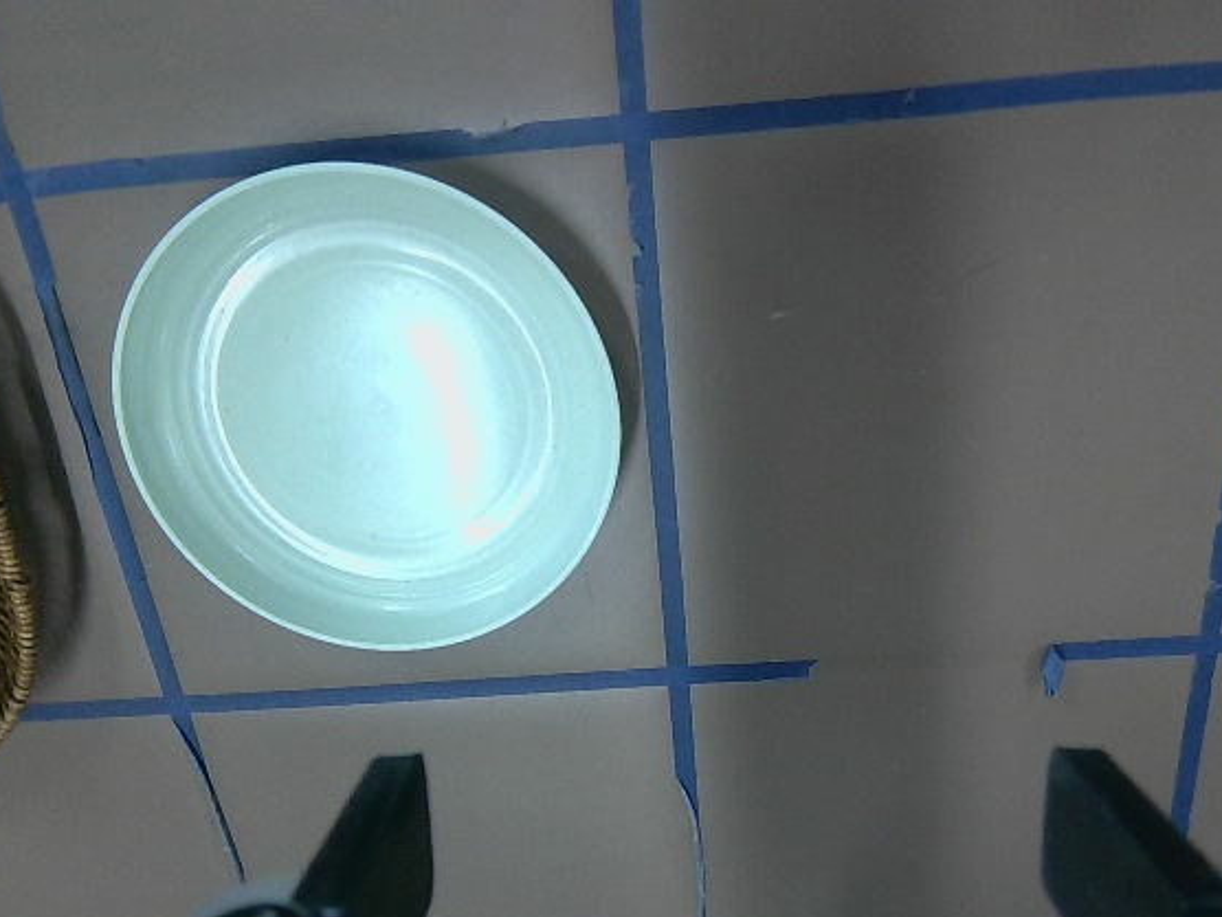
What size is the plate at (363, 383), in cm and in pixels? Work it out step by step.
Physical span ≈ 19.4 cm
Opposite edges: (181, 221), (551, 591)
Span in the image = √((551 - 181)² + (591 - 221)²) = 523 px
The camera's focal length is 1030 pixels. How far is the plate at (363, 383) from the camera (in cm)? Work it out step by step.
Distance = focal length × physical span / span in the image = 1030 × 19.4 / 523 = 38.2 cm
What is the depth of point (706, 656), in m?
0.463
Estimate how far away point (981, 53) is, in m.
0.361
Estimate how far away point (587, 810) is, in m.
0.501
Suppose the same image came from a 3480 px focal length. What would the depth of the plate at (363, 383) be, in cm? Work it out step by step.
Distance = focal length × physical span / span in the image = 3480 × 19.4 / 523 = 129.1 cm
